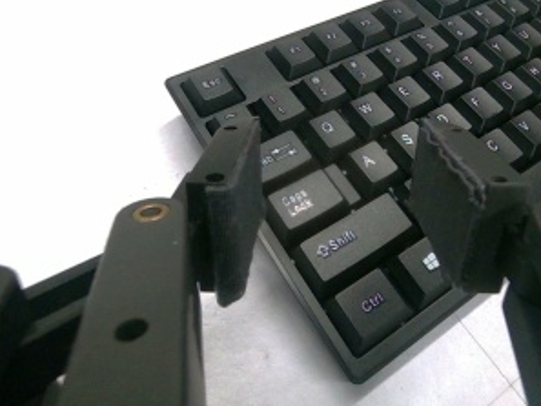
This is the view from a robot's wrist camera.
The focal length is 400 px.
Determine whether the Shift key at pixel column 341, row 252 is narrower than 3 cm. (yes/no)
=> yes
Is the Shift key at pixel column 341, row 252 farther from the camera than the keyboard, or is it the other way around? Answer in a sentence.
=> I'd go with the keyboard.
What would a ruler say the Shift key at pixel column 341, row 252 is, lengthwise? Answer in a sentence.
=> That's around 3.8 cm.
